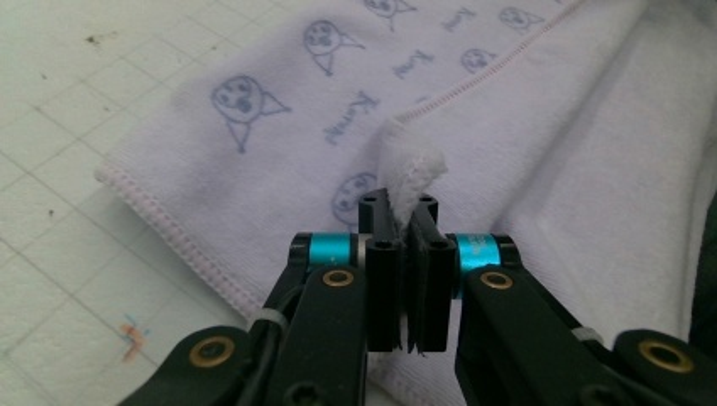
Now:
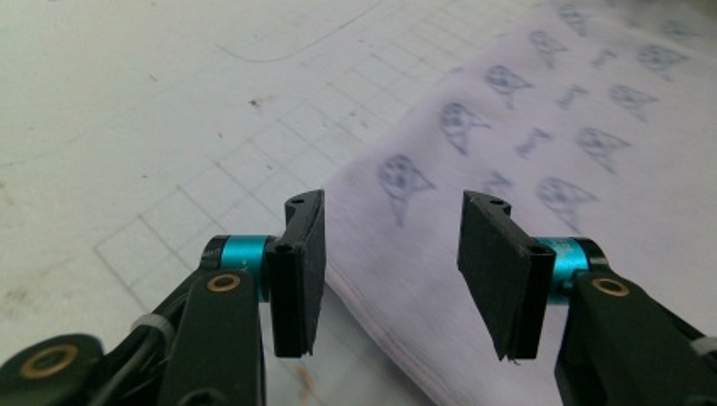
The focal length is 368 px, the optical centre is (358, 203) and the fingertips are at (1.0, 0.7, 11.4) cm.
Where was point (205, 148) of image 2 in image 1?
[22, 91]
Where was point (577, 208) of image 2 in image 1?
[450, 127]
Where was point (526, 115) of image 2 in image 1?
[407, 38]
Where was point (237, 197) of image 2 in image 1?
[62, 144]
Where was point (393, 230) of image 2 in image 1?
[230, 156]
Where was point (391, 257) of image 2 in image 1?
[226, 185]
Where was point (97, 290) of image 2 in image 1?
out of view
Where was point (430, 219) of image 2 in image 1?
[281, 143]
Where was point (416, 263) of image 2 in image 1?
[260, 189]
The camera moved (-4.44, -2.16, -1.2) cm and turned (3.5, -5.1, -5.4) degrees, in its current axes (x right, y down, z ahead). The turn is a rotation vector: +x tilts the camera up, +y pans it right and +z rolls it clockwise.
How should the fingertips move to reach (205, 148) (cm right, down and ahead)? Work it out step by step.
In image 1: (22, 91)
Lens distortion: small
With the camera's turn undone = (22, 91) rotated by (-3.5, 5.1, 5.4) degrees = (92, 95)
Disparity in x = 92 - 205 = -113 px
Pixels from centre = 92 - 358 = -266 px
Depth = (focal length * move right - pixels from centre * move ahead) / disparity = (368 * (-4.44) - (-266) * (-1.2)) / (-113) = (-1633.92 - 319.2) / (-113) = -1953.12 / (-113) = 17.3 cm
Right of the camera = (x - centre x) * depth / focal length = (205 - 358) * 17.3 / 368 = -7.2 cm
Down from the camera = (y - centre y) * depth / focal length = (148 - 203) * 17.3 / 368 = -2.6 cm
Offset = (right, down, depth) - fingertips = (-7.2, -2.6, 17.3) - (1.0, 0.7, 11.4) = (-8.2, -3.3, 5.9) cm
Between the fingers? no
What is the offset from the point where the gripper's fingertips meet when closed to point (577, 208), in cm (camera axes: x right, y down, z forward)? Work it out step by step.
In image 1: (450, 127)
Lens distortion: small
With the camera's turn undone = (450, 127) rotated by (-3.5, 5.1, 5.4) degrees = (490, 159)
Disparity in x = 490 - 577 = -87 px
Pixels from centre = 490 - 358 = 132 px
Depth = (focal length * move right - pixels from centre * move ahead) / disparity = (368 * (-4.44) - 132 * (-1.2)) / (-87) = (-1633.92 - (-158.4)) / (-87) = -1475.52 / (-87) = 17.0 cm
Right of the camera = (x - centre x) * depth / focal length = (577 - 358) * 17.0 / 368 = 10.1 cm
Down from the camera = (y - centre y) * depth / focal length = (208 - 203) * 17.0 / 368 = 0.2 cm
Offset = (right, down, depth) - fingertips = (10.1, 0.2, 17.0) - (1.0, 0.7, 11.4) = (9.1, -0.5, 5.6) cm
Between the fingers? no
